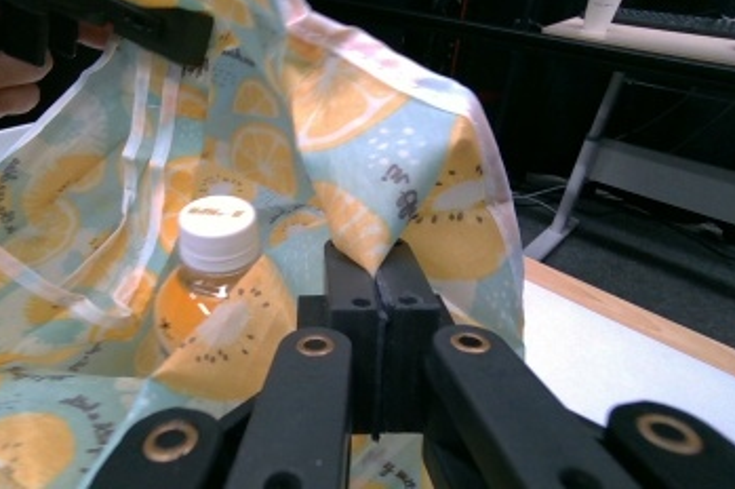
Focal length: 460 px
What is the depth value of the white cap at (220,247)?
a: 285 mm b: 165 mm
b
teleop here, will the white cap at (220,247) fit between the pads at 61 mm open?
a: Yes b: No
a
